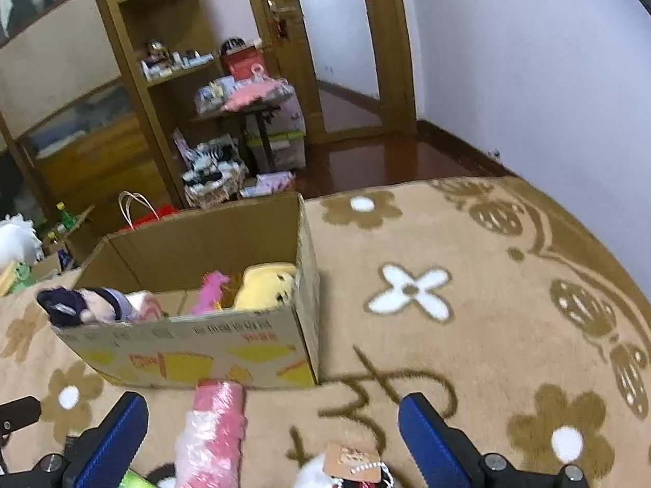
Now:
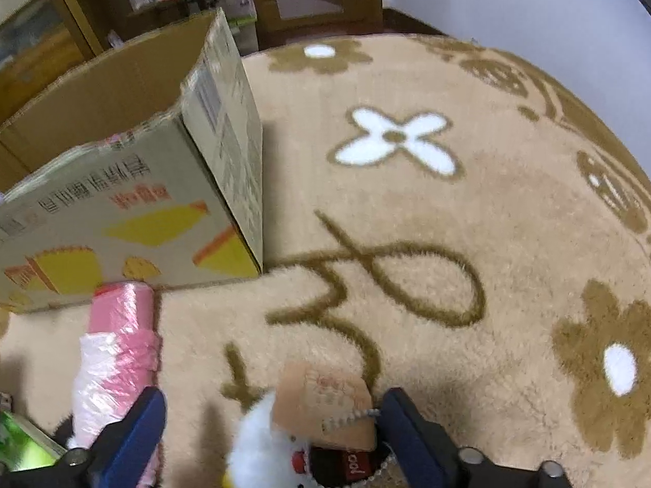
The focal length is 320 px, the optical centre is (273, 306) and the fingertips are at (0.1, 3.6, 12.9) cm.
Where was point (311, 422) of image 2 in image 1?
[344, 469]
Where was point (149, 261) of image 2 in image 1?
[247, 370]
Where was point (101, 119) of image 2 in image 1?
[203, 251]
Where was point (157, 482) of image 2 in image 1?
out of view
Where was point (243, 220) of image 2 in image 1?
[311, 354]
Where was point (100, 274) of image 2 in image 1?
[208, 373]
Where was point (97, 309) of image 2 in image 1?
[202, 395]
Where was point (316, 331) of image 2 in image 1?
[348, 422]
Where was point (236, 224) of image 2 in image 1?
[309, 358]
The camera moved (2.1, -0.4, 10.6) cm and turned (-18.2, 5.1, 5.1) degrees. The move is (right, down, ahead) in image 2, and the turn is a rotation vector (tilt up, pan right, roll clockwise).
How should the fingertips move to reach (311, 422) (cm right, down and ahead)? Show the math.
Match in image 1: (344, 469)
Lens distortion: too large to triangulate
Estimated depth ≈ 11.0 cm
Right of the camera ≈ 1.4 cm
Down from the camera ≈ 4.2 cm
From the fingertips = (right, down, depth) − fingertips = (1.4, 4.2, 11.0) − (0.1, 3.6, 12.9) = (1.3, 0.6, -1.9) cm
Between the fingers? yes
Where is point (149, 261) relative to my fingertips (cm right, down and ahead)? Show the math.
Match in image 1: (247, 370)
Lens distortion: too large to triangulate
Estimated depth ≈ 15.6 cm
Right of the camera ≈ -6.5 cm
Down from the camera ≈ -2.3 cm
From the fingertips = (right, down, depth) − fingertips = (-6.5, -2.3, 15.6) − (0.1, 3.6, 12.9) = (-6.6, -5.9, 2.7) cm
Between the fingers? no
